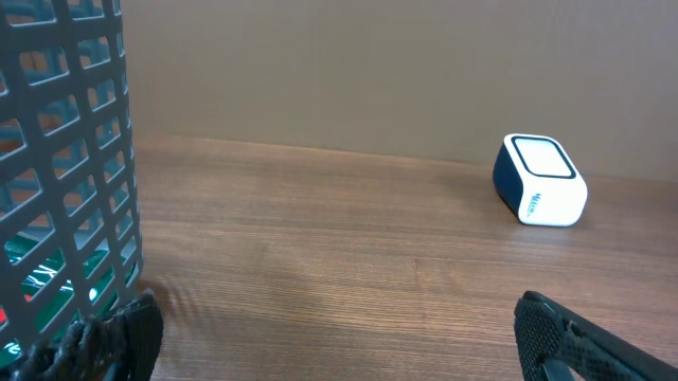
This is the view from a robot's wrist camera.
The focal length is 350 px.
- What's nearer the camera in this picture, the spot at 257,176 or the scanner at 539,181?
= scanner at 539,181
- what is distance of the spot at 157,68 to the camera
Answer in m.
= 0.572
- Compute the depth of the spot at 622,267 in camera coordinates. Answer in m.
= 0.401
- What's the range from the camera to the spot at 308,257? Answer in m.
= 0.373
- Checking: how far is the spot at 245,326 from my camera right now? Answer in m.
= 0.291
- Depth estimate for the spot at 393,262, please. Answer in m.
= 0.376
- What's the depth of the spot at 186,351 in this frame? Answer in m.
= 0.266
- Checking: how far is the spot at 186,351 from the scanner at 539,181? Answer in m.
= 0.440
